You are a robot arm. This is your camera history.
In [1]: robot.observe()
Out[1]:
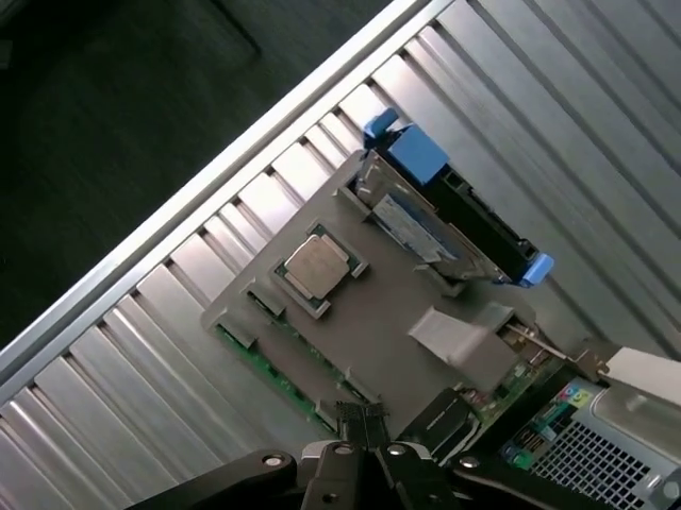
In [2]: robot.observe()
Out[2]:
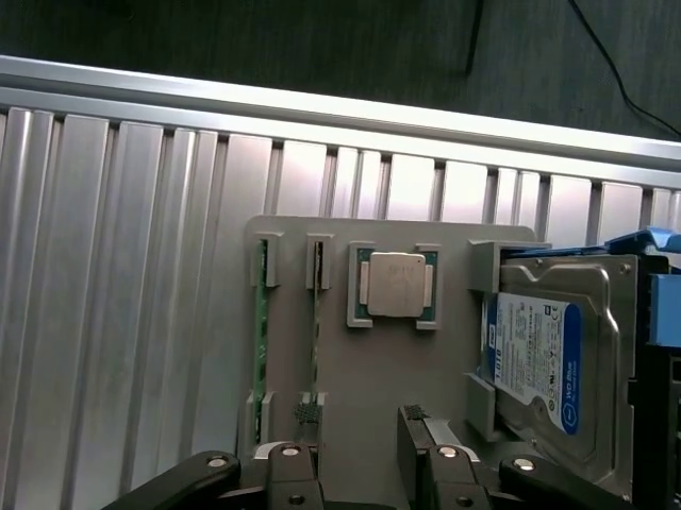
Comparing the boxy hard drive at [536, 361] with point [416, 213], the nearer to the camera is the boxy hard drive at [536, 361].
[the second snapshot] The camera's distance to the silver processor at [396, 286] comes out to 283 mm.
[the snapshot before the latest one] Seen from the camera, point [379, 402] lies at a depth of 345 mm.
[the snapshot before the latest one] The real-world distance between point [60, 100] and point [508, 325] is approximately 1397 mm.
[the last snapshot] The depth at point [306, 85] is 1154 mm.
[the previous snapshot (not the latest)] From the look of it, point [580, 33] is 380 mm from the camera.
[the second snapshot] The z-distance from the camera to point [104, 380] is 296 mm.
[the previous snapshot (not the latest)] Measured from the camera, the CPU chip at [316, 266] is 347 mm away.
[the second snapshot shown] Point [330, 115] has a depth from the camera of 306 mm.
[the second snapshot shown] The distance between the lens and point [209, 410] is 297 mm.
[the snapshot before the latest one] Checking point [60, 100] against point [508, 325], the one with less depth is point [508, 325].
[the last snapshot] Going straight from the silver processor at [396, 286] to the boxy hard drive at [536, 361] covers 99 mm.
